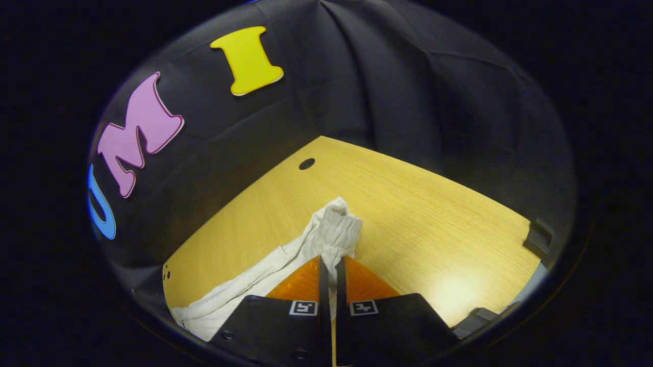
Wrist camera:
Which one's nearer, point (x=453, y=184) or point (x=363, y=183)? point (x=453, y=184)
what is distance of point (x=367, y=230) to the camera
Give it in centimetres. 24.9
What is the depth value of point (x=365, y=120), in centimetres? 58.1
How far away does point (x=436, y=157) sit from the point where this was shot, in centimetres? 50.2
Give me the range from the camera to point (x=196, y=140). Give it in centimetres. 34.5
Find the depth of point (x=292, y=285). Give it in centimetres. 8.6
